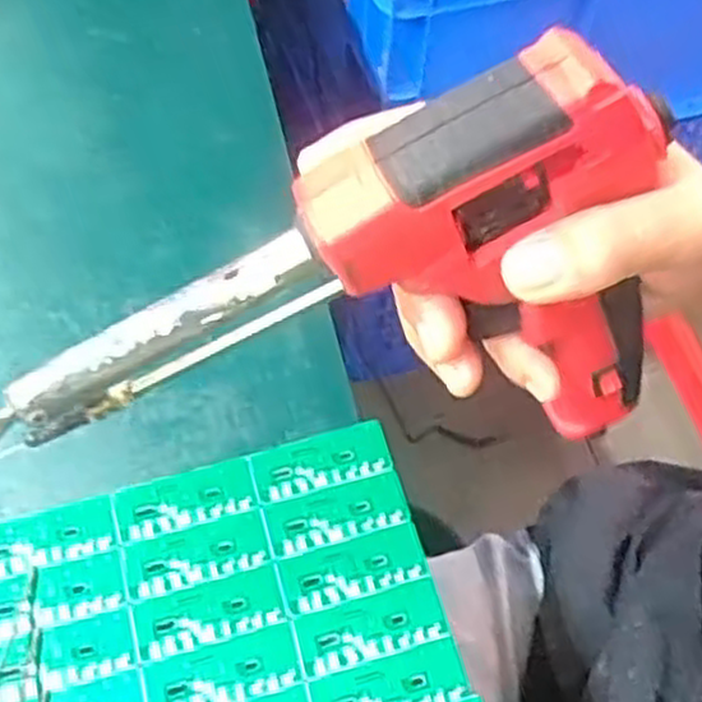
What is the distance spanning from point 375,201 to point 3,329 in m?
0.209

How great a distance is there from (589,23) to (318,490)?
0.597 meters

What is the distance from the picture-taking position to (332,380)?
345 mm

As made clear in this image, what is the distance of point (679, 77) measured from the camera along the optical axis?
87.7cm

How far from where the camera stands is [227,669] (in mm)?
294

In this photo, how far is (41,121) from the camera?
0.428 meters

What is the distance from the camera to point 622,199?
23.6cm

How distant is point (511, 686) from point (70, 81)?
1.174 ft

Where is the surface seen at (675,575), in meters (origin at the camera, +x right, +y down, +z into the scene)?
(0.148, 0.101, 0.416)

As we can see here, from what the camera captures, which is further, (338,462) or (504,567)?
(504,567)

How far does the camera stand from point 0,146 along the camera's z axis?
0.418 m

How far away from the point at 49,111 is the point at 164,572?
0.767 ft

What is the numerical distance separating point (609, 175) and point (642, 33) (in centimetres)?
65.9

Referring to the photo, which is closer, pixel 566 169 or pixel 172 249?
pixel 566 169

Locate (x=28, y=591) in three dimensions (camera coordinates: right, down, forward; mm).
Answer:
(-103, 77, 307)

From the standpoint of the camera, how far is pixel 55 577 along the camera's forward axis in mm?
309

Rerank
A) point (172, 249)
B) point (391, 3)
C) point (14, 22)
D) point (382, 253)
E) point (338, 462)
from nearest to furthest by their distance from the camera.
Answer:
point (382, 253)
point (338, 462)
point (172, 249)
point (14, 22)
point (391, 3)

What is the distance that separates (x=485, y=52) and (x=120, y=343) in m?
0.609

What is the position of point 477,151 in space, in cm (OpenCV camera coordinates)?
(3.0, -4.6, 21.1)

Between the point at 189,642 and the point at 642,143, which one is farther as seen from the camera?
the point at 189,642

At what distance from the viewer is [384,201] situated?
0.213 m

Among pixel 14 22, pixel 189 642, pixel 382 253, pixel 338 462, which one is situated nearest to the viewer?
pixel 382 253

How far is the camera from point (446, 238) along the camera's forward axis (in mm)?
226
